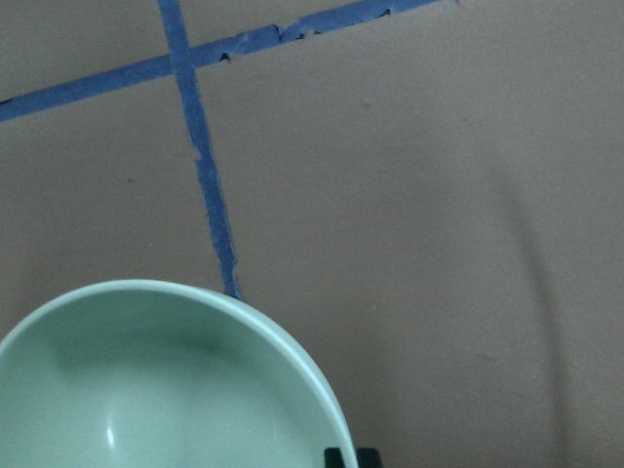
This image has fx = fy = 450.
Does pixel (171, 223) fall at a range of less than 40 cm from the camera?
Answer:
Yep
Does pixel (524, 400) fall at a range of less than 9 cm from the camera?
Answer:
Nope
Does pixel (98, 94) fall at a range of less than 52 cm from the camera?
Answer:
Yep
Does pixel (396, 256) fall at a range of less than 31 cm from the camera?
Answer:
Yep
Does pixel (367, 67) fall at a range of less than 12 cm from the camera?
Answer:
Nope
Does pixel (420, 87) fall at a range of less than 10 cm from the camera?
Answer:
Nope
